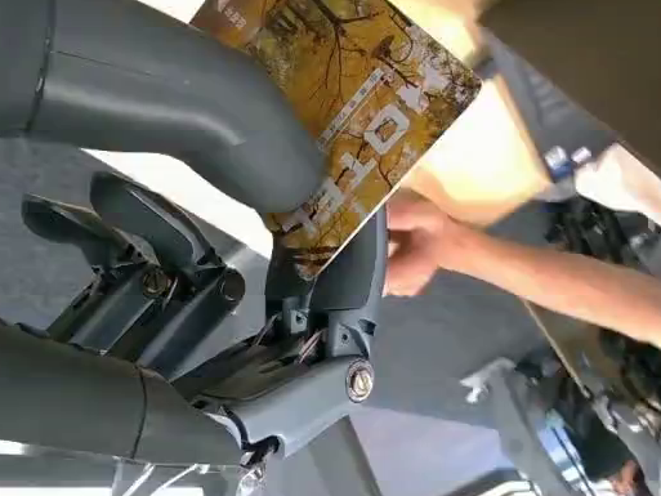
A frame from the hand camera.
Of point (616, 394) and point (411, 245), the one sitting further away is point (616, 394).
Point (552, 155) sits 0.540 metres from the camera.
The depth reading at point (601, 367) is 2.048 metres.
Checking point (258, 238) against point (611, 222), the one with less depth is point (258, 238).
